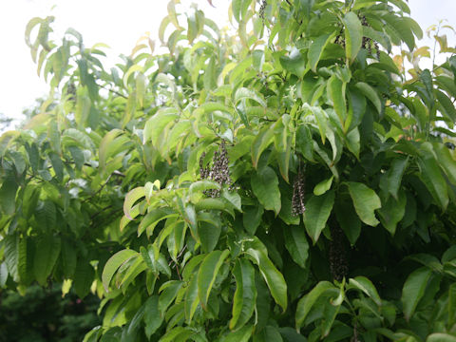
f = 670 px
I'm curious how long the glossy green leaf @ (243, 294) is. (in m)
0.11
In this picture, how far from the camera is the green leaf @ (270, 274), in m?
1.09
